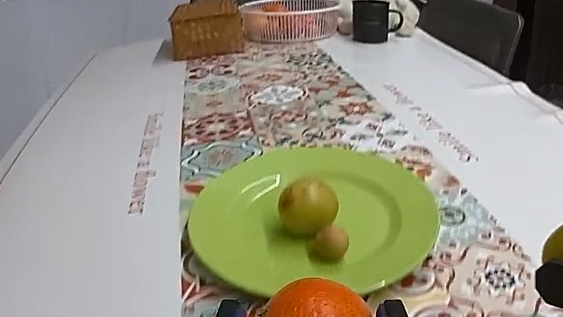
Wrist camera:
Move the green plate at <388, 213>, not the camera: which way, horizontally, gets it centred in the image? left
Toward the green plate at <388, 213>, how far does the yellow-green fruit at <309, 203> need to go in each camera direction: left/right, up/down, forward/back? Roughly is fine. 72 mm to the right, then 9 mm down, then 46 mm forward
Does the yellow-green fruit at <309, 203> measure wider than 30 mm? True or false? true
